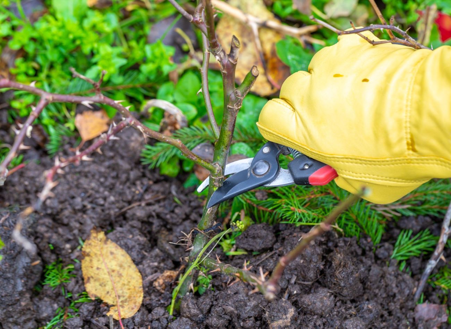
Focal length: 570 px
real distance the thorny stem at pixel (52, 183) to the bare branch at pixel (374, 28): 26.4 centimeters
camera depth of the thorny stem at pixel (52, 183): 37.7 centimeters
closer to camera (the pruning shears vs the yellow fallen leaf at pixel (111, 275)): The pruning shears
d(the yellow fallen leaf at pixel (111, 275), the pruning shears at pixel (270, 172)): 18.6 centimeters
